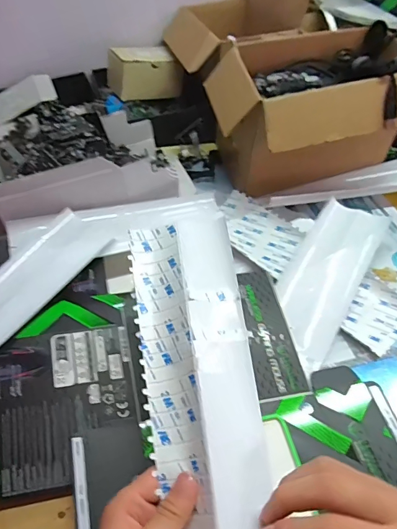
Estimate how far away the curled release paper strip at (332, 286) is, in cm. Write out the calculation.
Endpoints: (383, 216), (307, 373)
Real size ≈ 21.0 cm
Size in pixels = √((383 - 307)² + (373 - 216)²) = 174 px
Focal length ≈ 410 px
Distance = focal length × real size / size in pixels = 410 × 21.0 / 174 = 49.5 cm
